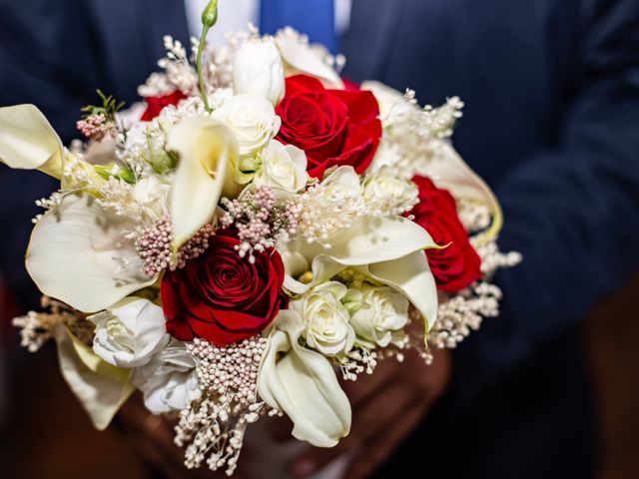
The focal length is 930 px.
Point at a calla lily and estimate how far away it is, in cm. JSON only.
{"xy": [368, 258], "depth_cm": 52.3}
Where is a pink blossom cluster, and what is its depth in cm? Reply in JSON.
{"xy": [162, 246], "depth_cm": 49.8}
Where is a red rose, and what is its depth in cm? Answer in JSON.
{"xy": [223, 294], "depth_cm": 50.9}
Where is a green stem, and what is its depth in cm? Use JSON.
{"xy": [200, 68], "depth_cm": 52.6}
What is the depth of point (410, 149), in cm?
61.8
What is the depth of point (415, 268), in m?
0.538
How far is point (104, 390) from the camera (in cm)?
58.5
